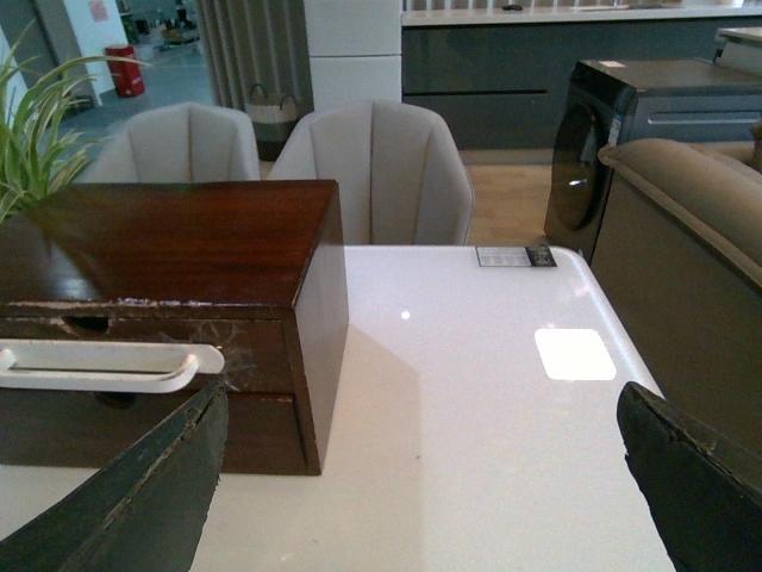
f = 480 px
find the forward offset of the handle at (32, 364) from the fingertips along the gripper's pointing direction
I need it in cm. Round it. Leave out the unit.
22
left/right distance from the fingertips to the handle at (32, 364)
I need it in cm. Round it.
29 left
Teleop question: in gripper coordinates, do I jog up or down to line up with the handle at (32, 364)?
down
